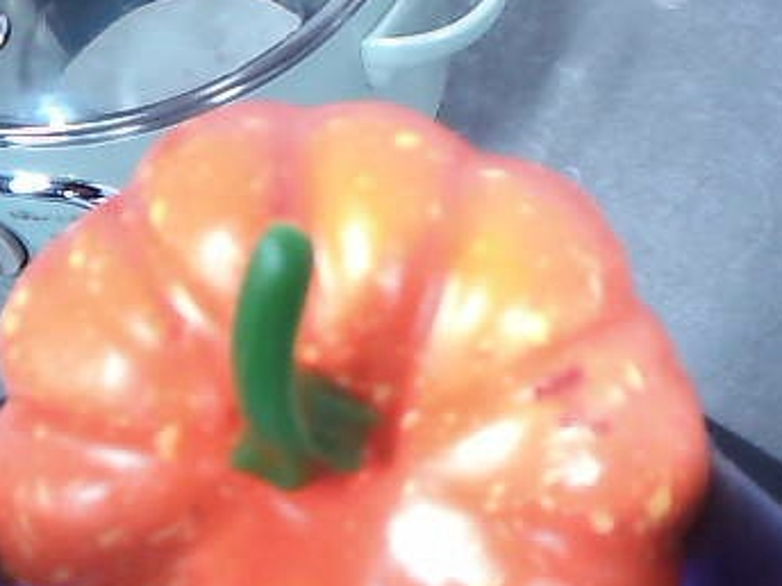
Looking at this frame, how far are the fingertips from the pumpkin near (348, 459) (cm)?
4.3
